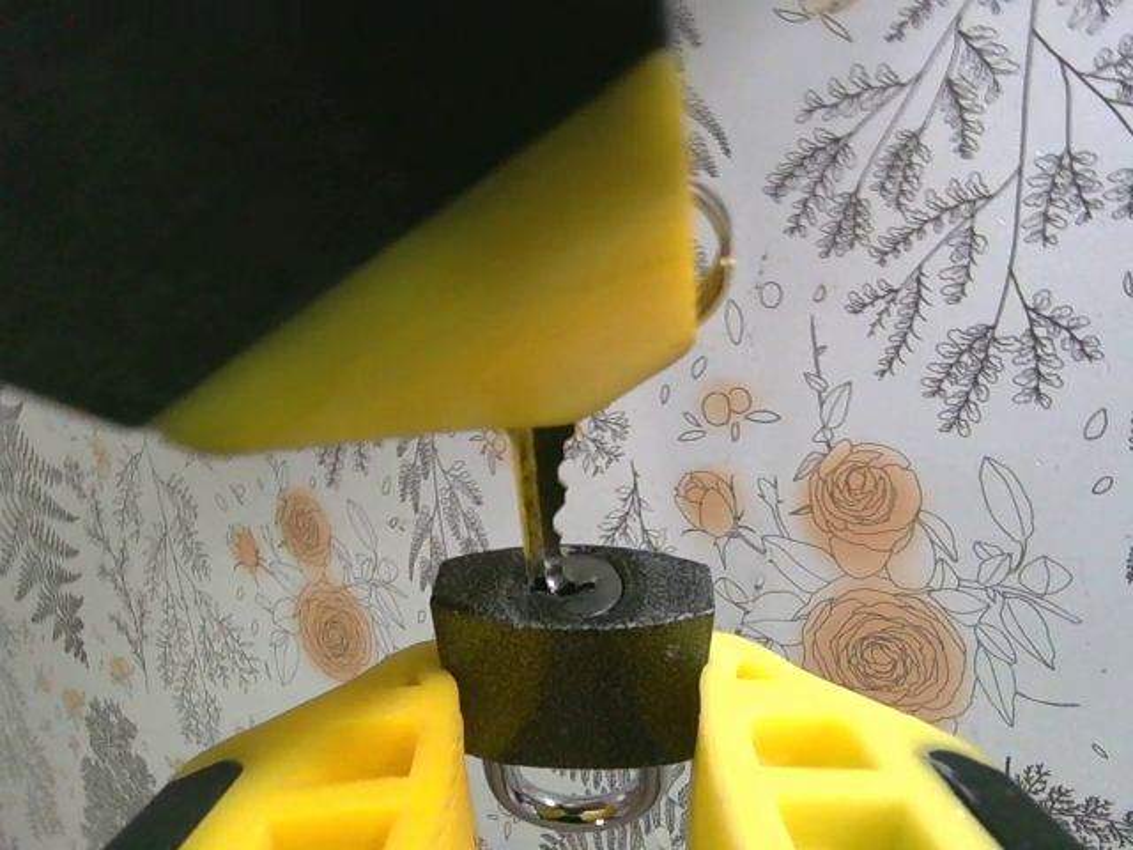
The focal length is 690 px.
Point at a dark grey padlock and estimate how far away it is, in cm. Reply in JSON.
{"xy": [579, 677], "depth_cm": 7.4}
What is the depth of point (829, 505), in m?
0.17
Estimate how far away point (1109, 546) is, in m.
0.15
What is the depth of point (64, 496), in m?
0.34
